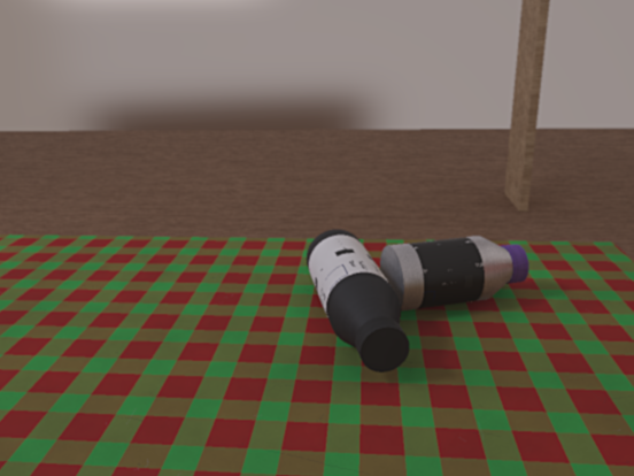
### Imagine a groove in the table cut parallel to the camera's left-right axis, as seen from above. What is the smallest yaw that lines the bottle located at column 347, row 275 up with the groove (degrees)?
Around 80 deg

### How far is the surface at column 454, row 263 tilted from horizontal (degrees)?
Around 52 deg

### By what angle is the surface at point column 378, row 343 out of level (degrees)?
Around 90 deg

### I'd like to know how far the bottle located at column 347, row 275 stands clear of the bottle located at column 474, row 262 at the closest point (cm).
Around 0.6 cm

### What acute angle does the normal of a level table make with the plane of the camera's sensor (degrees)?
Around 20 deg

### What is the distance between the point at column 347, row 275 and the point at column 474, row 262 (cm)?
Around 10.2 cm

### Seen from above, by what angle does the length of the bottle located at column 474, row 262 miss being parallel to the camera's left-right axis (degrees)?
Around 14 deg

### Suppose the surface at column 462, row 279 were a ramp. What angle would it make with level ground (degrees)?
Around 82 deg

